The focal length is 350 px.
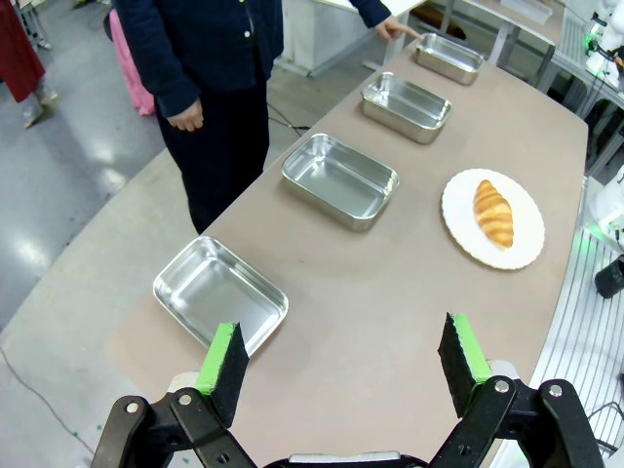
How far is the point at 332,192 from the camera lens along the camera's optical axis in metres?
0.626

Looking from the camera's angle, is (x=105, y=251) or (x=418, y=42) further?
(x=105, y=251)

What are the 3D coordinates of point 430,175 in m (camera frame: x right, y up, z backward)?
(0.235, 0.125, -0.667)

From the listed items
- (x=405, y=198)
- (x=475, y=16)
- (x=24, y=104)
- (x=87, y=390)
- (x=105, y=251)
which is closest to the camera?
(x=405, y=198)

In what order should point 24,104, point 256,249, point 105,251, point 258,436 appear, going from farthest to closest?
point 24,104
point 105,251
point 256,249
point 258,436

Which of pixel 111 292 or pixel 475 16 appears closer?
pixel 111 292

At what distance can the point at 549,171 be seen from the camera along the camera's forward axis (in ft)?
2.278

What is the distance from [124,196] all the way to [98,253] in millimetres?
353

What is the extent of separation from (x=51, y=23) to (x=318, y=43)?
402.5 cm

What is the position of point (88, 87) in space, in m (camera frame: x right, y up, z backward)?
(-1.801, 1.224, -2.263)

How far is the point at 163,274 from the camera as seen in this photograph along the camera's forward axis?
0.488m

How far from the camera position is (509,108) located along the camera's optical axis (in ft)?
2.609

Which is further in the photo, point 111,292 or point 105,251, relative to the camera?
point 105,251

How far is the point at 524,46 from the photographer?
109.99 inches

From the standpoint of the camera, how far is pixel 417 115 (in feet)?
2.442

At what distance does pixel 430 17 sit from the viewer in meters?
2.640

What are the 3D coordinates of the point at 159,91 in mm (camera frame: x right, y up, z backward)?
(-329, 319, -669)

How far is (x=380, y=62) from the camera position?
7.701 feet

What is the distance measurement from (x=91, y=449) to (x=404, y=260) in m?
1.501

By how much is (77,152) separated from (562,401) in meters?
2.512

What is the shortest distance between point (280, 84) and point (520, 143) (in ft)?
5.902

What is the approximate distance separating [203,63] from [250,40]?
0.386ft

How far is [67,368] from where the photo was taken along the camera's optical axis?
1.281m
